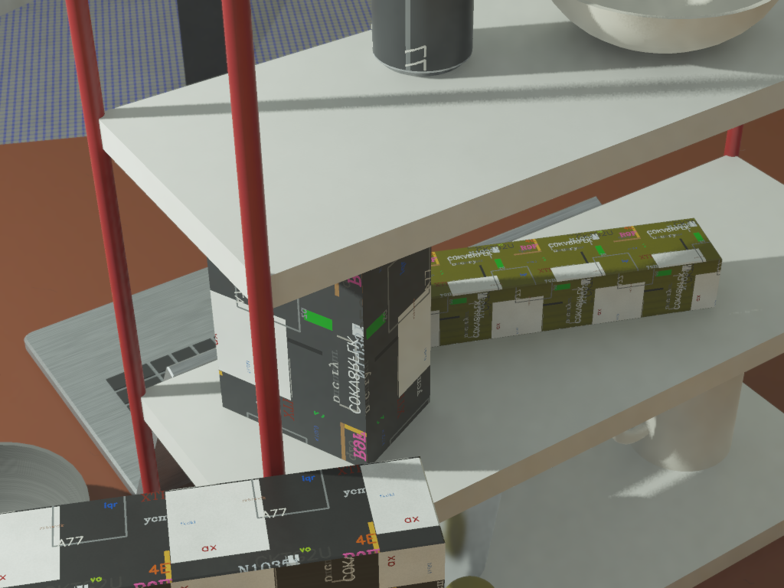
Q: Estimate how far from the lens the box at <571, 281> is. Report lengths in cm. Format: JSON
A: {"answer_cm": 85.0}
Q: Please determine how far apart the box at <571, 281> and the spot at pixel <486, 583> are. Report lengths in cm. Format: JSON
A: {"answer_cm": 20.2}
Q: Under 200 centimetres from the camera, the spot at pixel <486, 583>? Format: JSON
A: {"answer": true}
